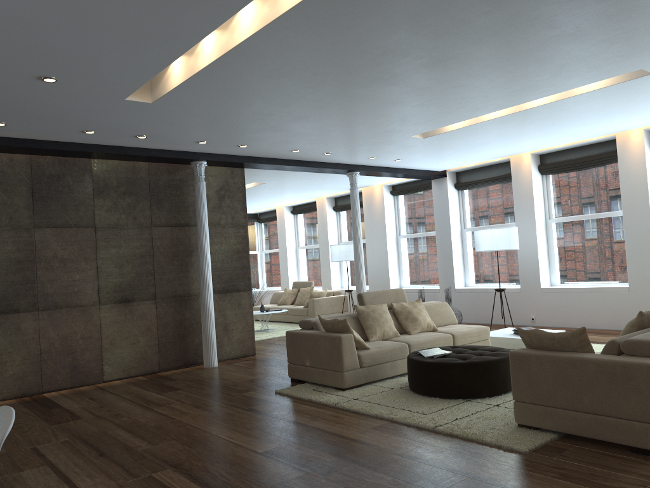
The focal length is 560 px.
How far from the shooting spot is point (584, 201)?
9.42 meters

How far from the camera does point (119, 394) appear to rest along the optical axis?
6.43 metres

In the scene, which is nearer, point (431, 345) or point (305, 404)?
point (305, 404)

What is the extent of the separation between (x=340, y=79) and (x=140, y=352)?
4639mm

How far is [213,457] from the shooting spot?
4056mm

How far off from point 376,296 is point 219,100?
10.2ft

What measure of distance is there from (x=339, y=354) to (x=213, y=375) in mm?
2203

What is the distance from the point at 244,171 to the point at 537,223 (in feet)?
16.9

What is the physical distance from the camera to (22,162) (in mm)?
6817

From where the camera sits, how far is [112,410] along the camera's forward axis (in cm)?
571

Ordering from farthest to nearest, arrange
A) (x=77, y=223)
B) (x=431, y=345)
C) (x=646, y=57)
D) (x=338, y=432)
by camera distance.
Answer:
(x=77, y=223) → (x=431, y=345) → (x=646, y=57) → (x=338, y=432)

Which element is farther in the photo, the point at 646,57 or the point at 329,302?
the point at 329,302

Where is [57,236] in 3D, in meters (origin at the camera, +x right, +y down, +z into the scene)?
(-3.33, -0.09, 7.00)

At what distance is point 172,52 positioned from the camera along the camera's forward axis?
4238mm

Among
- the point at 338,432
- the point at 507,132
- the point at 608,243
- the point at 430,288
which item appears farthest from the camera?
the point at 430,288

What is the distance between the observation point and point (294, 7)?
11.9 ft

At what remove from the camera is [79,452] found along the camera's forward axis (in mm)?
4391

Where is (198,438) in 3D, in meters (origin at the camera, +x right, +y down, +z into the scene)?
(-1.02, 1.57, 4.55)

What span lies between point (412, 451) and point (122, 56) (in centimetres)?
358

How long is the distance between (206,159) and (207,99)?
2.50 metres

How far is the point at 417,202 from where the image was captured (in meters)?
12.3

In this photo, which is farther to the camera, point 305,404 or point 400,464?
point 305,404

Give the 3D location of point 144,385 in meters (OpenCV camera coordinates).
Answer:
(-2.21, 1.73, 6.90)
